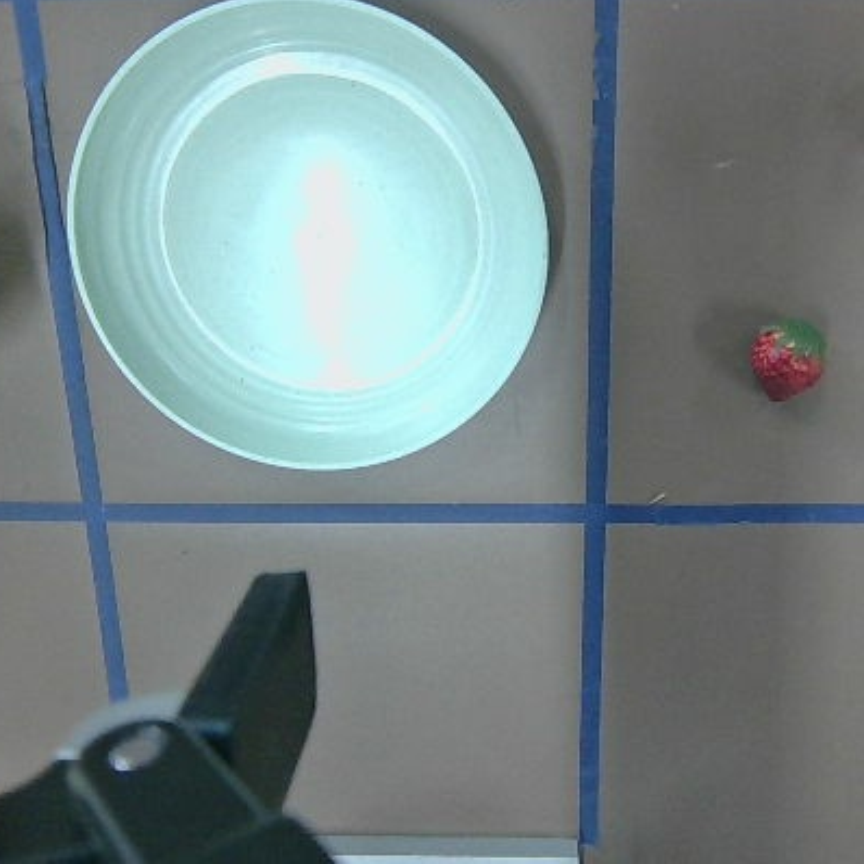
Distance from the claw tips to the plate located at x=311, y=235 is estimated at 310 mm.
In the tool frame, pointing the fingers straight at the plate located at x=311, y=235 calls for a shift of 117 mm left and 25 mm up.
